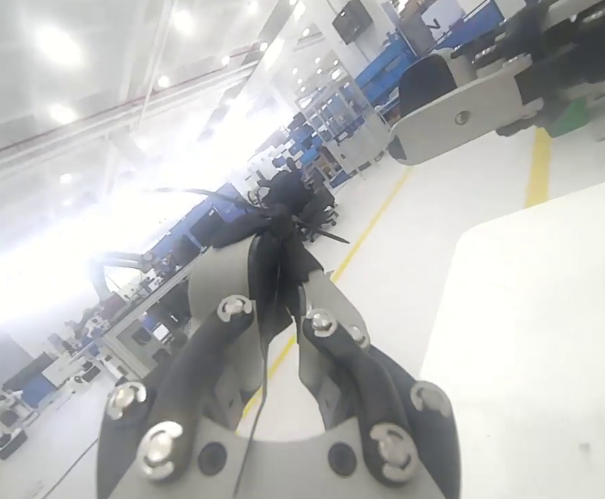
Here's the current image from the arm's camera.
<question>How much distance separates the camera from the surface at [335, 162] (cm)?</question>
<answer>Approx. 707.6 centimeters.</answer>
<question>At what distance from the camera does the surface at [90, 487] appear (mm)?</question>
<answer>Approx. 2516 millimeters.</answer>
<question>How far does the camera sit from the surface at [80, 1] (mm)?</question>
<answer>Approx. 6667 millimeters.</answer>
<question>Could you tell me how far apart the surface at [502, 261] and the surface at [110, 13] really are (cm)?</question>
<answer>Approx. 1044.2 centimeters.</answer>
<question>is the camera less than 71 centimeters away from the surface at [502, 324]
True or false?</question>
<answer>True.</answer>
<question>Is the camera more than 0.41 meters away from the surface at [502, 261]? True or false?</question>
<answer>True.</answer>
